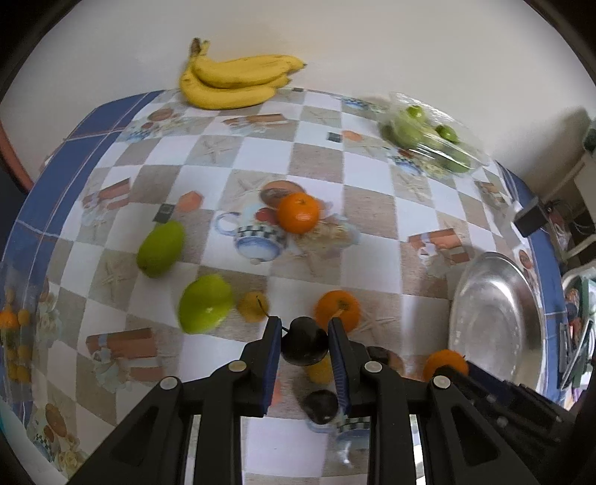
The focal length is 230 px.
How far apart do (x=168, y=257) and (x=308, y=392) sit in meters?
0.164

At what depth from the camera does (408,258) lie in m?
0.228

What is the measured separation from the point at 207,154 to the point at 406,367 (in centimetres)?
32.6

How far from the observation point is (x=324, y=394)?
0.153 meters

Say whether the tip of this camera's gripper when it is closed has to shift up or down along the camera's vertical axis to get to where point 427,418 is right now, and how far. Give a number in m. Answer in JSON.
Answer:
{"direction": "down", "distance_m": 0.018}

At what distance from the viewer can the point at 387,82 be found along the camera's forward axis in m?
0.312

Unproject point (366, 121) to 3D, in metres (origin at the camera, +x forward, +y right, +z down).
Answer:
(0.323, 0.108, -0.237)

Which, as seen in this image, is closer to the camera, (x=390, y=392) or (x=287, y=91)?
(x=390, y=392)

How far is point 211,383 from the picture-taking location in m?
0.067

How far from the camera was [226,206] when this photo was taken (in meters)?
0.223

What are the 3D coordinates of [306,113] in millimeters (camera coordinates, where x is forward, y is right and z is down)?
(308, 6, -236)

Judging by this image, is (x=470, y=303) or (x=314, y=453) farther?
(x=470, y=303)

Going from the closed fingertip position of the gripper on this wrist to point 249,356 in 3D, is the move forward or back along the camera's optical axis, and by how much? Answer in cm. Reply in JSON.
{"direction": "back", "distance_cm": 4.1}

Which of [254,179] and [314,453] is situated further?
[254,179]

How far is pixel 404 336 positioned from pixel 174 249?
0.226m

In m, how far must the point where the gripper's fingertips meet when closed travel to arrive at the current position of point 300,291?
0.071

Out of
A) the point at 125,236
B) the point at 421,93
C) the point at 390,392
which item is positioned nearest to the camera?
the point at 390,392

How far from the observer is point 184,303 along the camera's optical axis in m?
0.153

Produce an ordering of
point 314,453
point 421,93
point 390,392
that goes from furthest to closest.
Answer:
1. point 421,93
2. point 314,453
3. point 390,392

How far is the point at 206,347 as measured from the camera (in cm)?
17.0

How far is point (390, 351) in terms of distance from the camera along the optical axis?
18.9 cm

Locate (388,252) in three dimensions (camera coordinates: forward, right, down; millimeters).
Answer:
(228, 91, -11)

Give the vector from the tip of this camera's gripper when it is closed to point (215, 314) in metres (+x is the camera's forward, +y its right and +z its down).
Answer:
(0.027, -0.064, 0.004)

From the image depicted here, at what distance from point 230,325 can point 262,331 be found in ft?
0.090

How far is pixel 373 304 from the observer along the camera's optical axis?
0.672 ft

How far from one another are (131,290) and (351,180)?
0.881 ft

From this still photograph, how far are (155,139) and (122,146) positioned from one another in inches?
2.61
